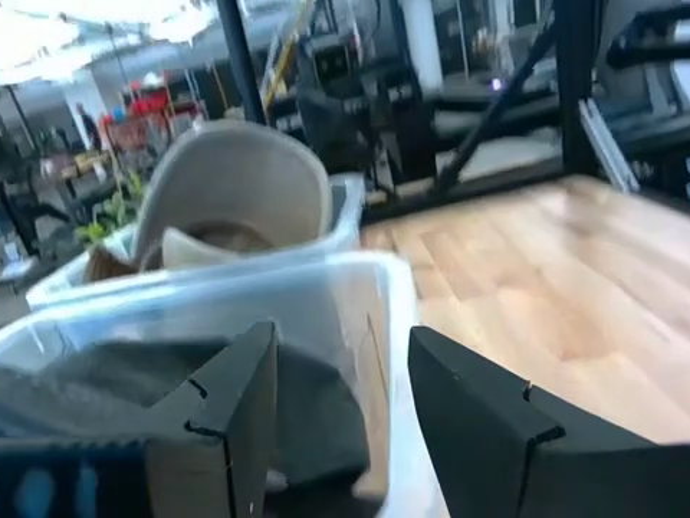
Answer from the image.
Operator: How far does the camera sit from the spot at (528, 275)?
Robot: 0.481 m
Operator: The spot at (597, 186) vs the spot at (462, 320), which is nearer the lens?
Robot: The spot at (462, 320)
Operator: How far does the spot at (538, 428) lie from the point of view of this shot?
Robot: 0.064 m
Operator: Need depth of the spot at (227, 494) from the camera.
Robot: 0.061 m
